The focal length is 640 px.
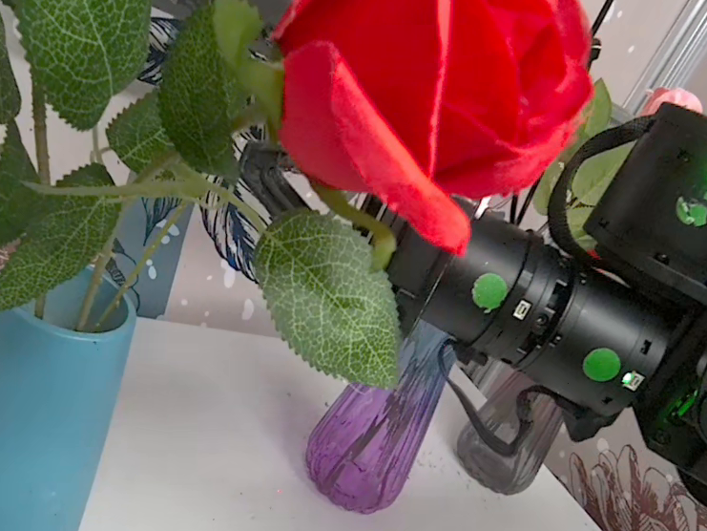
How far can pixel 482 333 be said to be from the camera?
0.302 m

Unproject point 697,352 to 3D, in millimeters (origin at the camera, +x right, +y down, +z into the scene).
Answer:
(145, 37, 290)

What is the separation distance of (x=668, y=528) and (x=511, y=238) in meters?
0.722

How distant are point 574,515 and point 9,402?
75.2 centimetres

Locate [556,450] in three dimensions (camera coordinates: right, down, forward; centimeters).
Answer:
(30.3, 26.6, 99.2)

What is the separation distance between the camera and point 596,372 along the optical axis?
0.300 m

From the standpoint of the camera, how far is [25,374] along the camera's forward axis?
0.293 meters

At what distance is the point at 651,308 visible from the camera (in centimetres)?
30.4

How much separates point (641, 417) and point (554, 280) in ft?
0.226

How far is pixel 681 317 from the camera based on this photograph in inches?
11.82

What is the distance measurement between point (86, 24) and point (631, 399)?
10.30 inches

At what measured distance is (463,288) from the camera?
0.966 feet

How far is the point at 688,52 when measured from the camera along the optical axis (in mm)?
951

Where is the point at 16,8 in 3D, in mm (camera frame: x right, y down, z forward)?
(-93, -65, 175)

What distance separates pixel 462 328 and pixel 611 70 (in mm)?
758

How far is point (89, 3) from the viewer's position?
0.600 feet

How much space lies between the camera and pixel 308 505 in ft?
1.994
